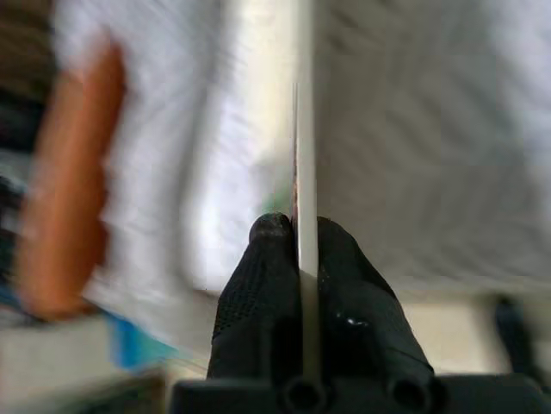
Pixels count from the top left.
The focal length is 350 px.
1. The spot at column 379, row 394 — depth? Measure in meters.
Roughly 0.057 m
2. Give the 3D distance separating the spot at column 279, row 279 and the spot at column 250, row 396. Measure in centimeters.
Roughly 2.0 cm
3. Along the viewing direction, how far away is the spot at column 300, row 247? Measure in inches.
Roughly 2.7 in
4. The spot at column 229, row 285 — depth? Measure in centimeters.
Roughly 7.1 cm
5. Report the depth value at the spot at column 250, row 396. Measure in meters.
Roughly 0.056 m
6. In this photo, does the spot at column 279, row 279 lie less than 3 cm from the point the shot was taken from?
No
